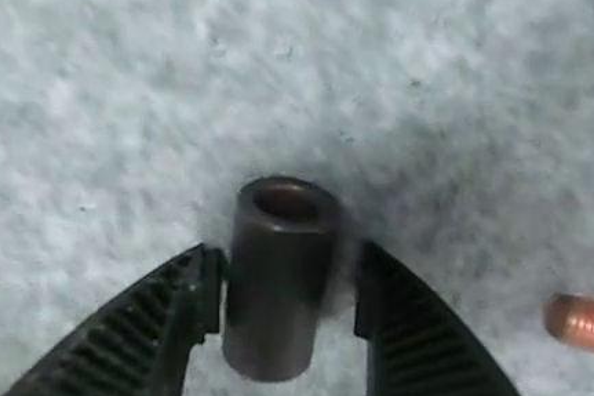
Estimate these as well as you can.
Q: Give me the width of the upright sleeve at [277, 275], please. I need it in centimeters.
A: 2.0
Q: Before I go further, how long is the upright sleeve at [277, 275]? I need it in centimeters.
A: 4.3
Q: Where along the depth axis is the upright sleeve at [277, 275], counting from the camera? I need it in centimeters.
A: 11.6
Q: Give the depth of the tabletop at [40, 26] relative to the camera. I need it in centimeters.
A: 11.0
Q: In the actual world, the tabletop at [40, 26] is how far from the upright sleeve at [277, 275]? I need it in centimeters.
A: 6.1
